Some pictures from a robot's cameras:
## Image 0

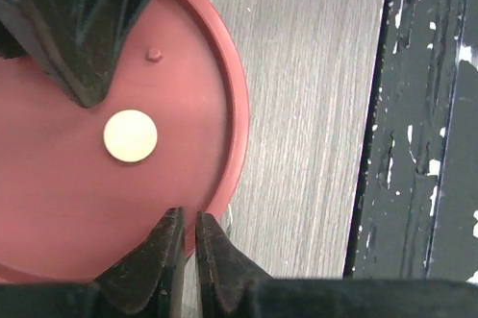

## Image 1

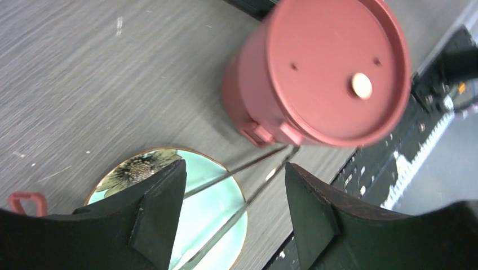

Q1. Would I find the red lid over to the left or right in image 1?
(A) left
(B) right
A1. (B) right

